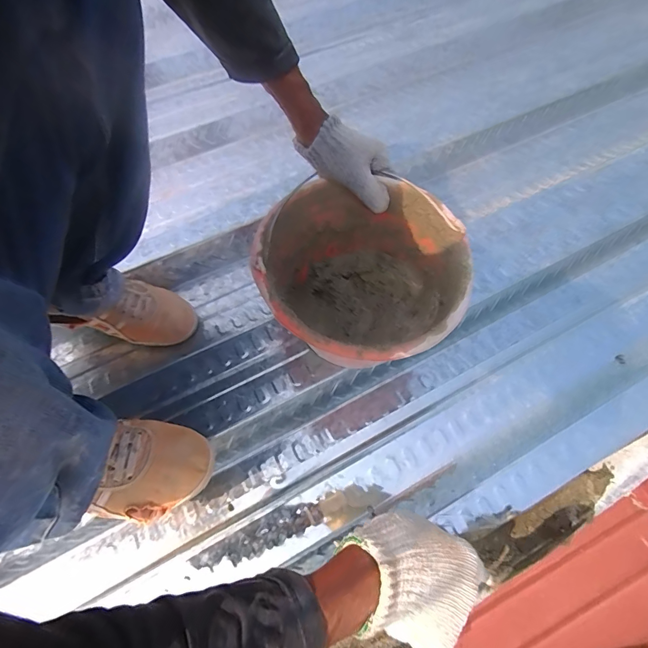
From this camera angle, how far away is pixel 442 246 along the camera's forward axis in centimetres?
44.1

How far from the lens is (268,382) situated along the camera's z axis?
1.656 feet

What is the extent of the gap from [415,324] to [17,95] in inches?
16.77

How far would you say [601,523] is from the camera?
203.3 cm

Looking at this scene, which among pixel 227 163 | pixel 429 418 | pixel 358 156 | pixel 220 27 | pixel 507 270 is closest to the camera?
pixel 220 27

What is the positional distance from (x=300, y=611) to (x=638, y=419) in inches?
18.78

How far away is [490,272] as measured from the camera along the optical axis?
57.3cm

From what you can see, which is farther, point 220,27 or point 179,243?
point 179,243

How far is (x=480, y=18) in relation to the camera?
39.27 inches

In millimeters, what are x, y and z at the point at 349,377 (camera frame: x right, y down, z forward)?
(36, 76, 523)

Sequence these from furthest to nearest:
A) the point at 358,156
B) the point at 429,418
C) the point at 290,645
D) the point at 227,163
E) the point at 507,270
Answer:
the point at 227,163, the point at 507,270, the point at 429,418, the point at 358,156, the point at 290,645

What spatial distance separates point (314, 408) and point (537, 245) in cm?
43.9

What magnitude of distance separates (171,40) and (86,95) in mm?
868

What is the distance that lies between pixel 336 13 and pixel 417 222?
3.111 ft

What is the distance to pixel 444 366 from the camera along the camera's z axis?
0.557 metres

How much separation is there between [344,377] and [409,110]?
0.639 m

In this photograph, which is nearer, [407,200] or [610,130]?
[407,200]

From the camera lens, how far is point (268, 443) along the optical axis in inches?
20.23

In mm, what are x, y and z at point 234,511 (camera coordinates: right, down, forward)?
(-113, 237, 463)

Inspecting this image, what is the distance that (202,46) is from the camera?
0.993m

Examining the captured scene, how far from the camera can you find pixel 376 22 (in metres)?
1.064

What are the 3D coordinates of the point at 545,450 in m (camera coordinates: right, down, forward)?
(0.278, 0.159, 0.460)
